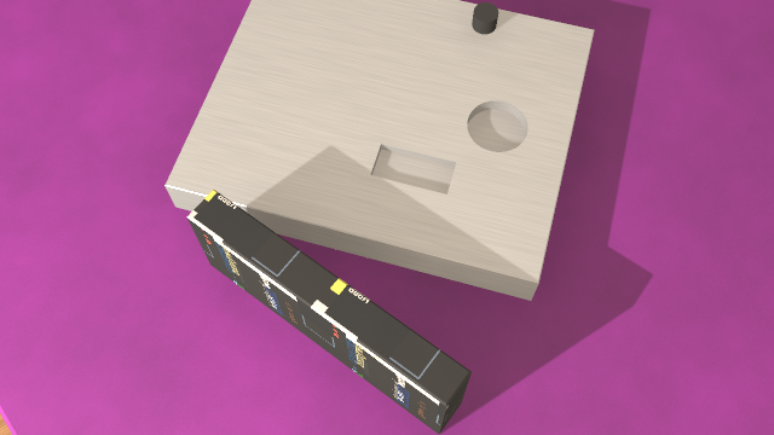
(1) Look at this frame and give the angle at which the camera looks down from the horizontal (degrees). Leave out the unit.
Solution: 64
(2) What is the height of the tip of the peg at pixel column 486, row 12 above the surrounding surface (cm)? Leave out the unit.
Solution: 0.9
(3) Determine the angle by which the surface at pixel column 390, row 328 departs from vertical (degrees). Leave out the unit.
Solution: 90
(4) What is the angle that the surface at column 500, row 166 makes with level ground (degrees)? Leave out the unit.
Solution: 0
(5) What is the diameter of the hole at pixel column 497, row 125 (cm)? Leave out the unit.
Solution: 2.8
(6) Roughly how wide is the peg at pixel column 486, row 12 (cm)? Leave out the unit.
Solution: 1.2
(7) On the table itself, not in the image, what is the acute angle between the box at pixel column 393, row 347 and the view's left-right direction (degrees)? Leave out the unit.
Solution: 37
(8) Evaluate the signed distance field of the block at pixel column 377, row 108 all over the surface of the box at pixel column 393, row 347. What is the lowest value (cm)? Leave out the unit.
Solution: 0.8
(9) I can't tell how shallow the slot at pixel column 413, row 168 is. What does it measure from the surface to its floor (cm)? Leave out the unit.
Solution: 0.5
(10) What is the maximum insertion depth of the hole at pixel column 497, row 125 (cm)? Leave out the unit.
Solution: 0.7
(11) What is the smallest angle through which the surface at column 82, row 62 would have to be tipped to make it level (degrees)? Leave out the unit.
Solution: 0
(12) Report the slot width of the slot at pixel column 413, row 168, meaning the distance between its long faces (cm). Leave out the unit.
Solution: 1.7
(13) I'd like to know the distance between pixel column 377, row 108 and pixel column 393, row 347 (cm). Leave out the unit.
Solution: 12.9
